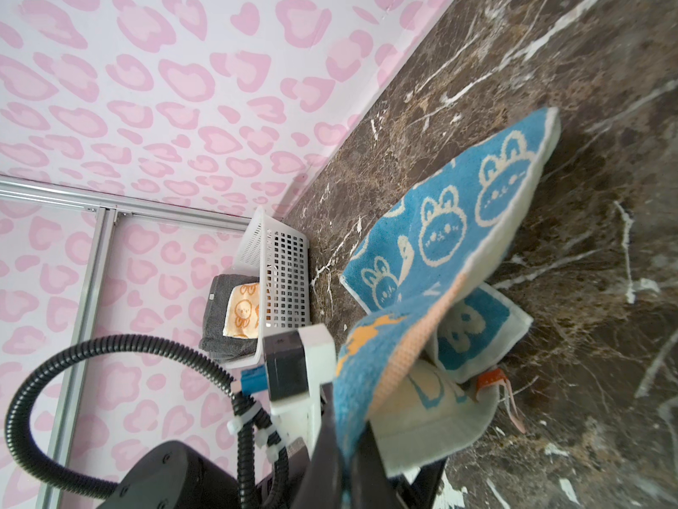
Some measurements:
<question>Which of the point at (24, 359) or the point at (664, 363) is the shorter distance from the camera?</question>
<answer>The point at (664, 363) is closer.</answer>
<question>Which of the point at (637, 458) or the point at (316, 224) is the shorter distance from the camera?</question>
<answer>The point at (637, 458) is closer.</answer>
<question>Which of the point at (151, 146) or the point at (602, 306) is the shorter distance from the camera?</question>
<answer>The point at (602, 306) is closer.</answer>
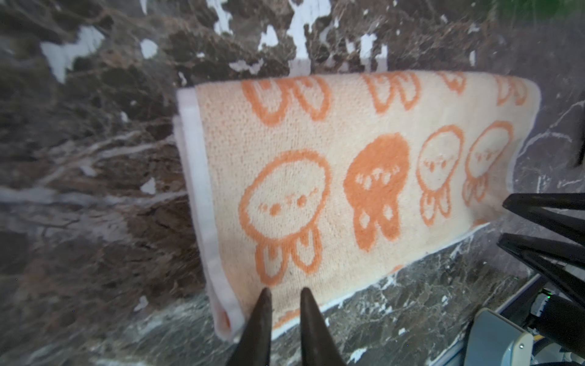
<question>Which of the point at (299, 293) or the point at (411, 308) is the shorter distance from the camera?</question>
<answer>The point at (299, 293) is closer.</answer>
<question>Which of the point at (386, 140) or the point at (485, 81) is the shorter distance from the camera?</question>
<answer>The point at (386, 140) is closer.</answer>
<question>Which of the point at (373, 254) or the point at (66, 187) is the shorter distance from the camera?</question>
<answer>The point at (66, 187) is closer.</answer>
